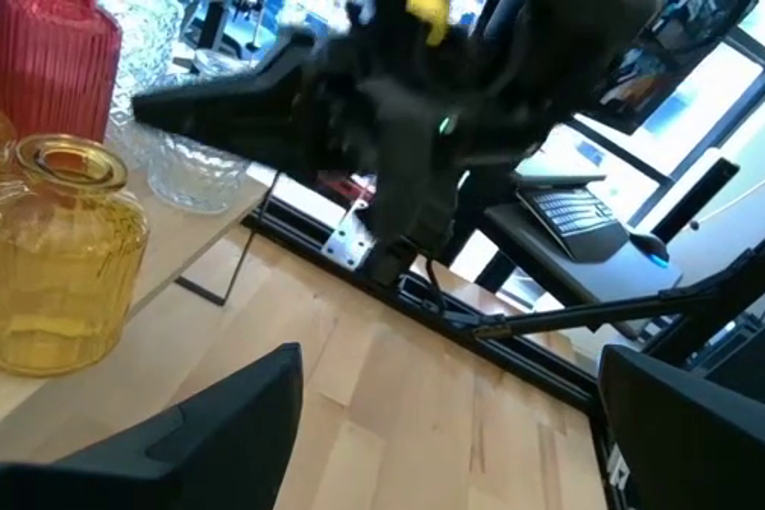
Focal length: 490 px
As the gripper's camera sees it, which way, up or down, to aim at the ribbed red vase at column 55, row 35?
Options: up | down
up
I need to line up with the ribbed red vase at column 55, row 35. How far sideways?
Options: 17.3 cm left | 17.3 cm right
17.3 cm left
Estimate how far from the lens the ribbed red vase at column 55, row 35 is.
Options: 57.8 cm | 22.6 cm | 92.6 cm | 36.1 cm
22.6 cm
